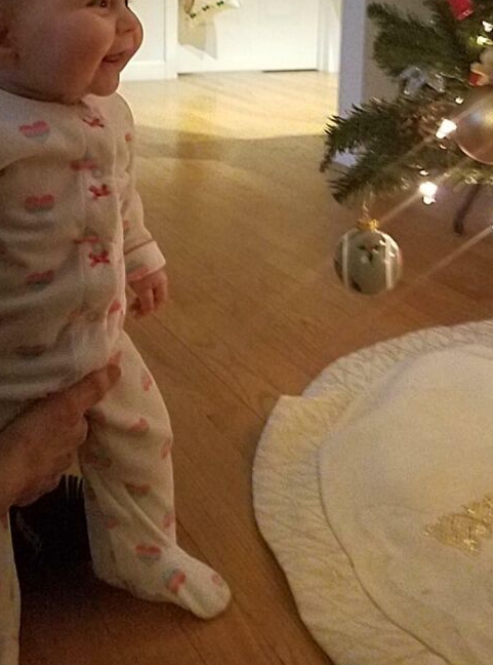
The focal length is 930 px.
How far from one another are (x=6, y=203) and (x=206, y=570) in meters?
0.42

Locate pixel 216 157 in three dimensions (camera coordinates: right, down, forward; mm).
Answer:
(-89, -520, 2746)

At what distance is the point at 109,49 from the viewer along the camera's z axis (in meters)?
0.72

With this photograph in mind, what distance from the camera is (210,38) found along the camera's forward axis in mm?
4566

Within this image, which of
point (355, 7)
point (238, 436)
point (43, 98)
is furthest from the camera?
point (355, 7)

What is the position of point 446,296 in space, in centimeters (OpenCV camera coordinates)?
(36, -7, 166)

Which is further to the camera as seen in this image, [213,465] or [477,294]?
[477,294]

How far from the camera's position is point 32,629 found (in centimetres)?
89

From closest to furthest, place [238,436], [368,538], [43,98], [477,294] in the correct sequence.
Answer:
[43,98], [368,538], [238,436], [477,294]

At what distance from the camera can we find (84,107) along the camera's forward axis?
29.3 inches

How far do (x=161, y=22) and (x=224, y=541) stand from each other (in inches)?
146

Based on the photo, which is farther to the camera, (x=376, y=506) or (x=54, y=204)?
(x=376, y=506)

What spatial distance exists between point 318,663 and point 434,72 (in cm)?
65

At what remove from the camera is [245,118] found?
339 cm

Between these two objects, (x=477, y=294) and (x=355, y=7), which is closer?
(x=477, y=294)

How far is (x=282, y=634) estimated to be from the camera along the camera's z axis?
878 millimetres

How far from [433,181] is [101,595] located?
57 cm

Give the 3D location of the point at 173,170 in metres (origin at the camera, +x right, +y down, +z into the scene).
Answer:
(-0.20, -0.45, 2.57)

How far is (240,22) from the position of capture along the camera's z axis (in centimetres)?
459

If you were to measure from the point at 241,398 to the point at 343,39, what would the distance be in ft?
4.80

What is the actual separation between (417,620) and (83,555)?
337 mm

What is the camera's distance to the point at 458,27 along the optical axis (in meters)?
1.02

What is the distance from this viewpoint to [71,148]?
71cm
